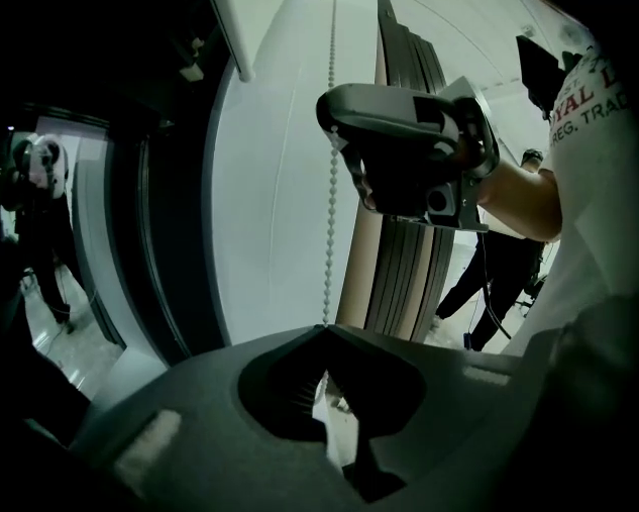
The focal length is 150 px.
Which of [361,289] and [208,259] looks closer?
[208,259]

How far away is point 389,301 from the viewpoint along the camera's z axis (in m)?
0.429

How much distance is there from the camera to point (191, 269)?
0.220m

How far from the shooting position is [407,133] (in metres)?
0.074

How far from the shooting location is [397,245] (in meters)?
0.376

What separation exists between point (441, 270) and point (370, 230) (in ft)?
1.496

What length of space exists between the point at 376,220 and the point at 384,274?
0.147 metres

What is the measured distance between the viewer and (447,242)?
501 millimetres

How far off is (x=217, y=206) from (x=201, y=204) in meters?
0.026

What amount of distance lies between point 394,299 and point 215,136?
22.72 inches

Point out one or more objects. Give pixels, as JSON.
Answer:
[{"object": "person", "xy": [502, 275]}]

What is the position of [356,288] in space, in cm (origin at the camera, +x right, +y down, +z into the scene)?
(9.4, 8.1, 37.1)

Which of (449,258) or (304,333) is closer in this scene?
(304,333)

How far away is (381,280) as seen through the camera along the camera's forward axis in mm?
382

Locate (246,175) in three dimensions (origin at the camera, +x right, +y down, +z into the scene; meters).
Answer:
(-0.116, -0.128, 0.212)

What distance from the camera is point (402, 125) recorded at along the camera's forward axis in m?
0.070

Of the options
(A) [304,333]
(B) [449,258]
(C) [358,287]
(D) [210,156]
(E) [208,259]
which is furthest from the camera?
(B) [449,258]

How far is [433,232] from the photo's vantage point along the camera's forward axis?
46.5 cm
